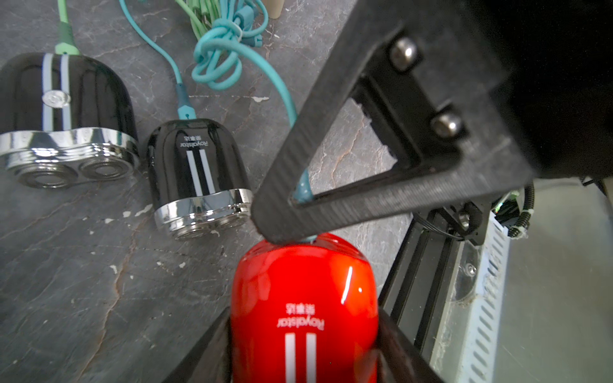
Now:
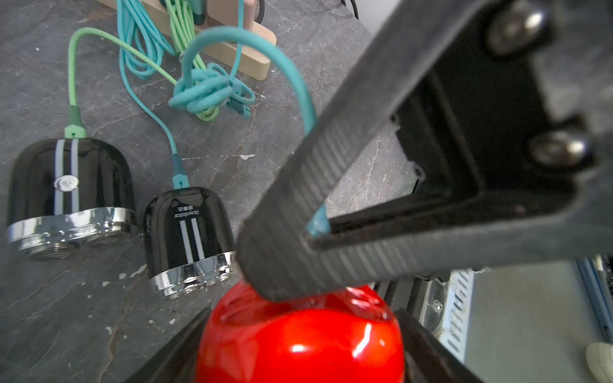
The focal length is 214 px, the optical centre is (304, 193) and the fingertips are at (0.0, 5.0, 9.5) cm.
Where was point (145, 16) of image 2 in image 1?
out of view
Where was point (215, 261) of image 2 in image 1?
[228, 198]
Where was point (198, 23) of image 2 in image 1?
out of view
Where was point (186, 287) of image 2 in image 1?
[195, 223]
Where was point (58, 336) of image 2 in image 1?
[59, 271]
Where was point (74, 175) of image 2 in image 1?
[65, 91]
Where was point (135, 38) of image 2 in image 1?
out of view
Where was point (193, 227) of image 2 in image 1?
[202, 158]
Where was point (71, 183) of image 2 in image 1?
[61, 99]
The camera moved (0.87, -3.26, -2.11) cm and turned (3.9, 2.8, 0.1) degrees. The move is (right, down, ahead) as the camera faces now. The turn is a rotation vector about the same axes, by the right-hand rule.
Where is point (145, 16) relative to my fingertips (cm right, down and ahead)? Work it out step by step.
Same point in image 1: out of view, so can't triangulate
Depth by eye ≈ 17.4 cm
Right of the camera ≈ -12.9 cm
Down from the camera ≈ -13.5 cm
From the fingertips = (right, down, depth) − fingertips = (-12.9, -13.5, 17.4) − (0.0, 5.0, 9.5) = (-12.9, -18.5, 7.9) cm
If I closed now, would that point be between the fingertips? no
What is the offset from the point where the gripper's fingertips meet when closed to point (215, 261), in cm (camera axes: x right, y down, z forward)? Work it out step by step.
Same point in image 1: (228, 198)
Lens distortion: small
Corrected for the turn = (228, 198) rotated by (-3.9, -2.8, -0.1) degrees = (216, 213)
Disparity in y = 213 − 261 = -48 px
Pixels from centre = 213 − 193 = 20 px
Depth = (focal length × move down − pixels from centre × move ahead) ÷ disparity = (214 × (-3.26) − 20 × (-2.11)) ÷ (-48) = (-697.64 − (-42.2)) ÷ (-48) = -655.44 ÷ (-48) = 13.7 cm
Right of the camera ≈ -5.7 cm
Down from the camera ≈ 4.1 cm
From the fingertips = (right, down, depth) − fingertips = (-5.7, 4.1, 13.7) − (0.0, 5.0, 9.5) = (-5.7, -0.9, 4.2) cm
If I closed now, would that point be between the fingertips? no
